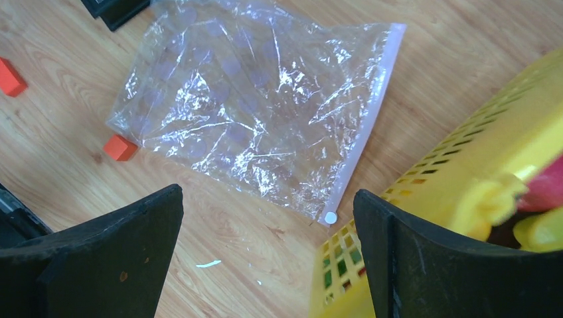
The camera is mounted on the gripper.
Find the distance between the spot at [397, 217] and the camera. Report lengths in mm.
Depth: 97 millimetres.
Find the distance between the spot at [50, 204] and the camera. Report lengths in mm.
Depth: 385 millimetres.
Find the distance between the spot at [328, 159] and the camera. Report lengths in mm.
Depth: 377 millimetres.
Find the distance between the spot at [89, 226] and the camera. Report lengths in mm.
Depth: 90 millimetres.
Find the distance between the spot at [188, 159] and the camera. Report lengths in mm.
Depth: 382 millimetres.
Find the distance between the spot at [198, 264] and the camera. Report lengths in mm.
Depth: 378 millimetres.
